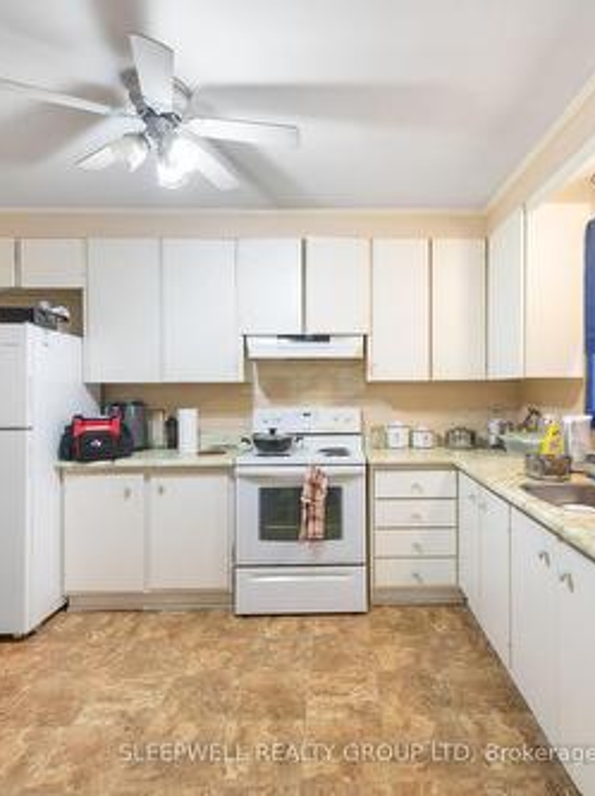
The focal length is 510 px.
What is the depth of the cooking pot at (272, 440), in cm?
305.5
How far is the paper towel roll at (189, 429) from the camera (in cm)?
317.2
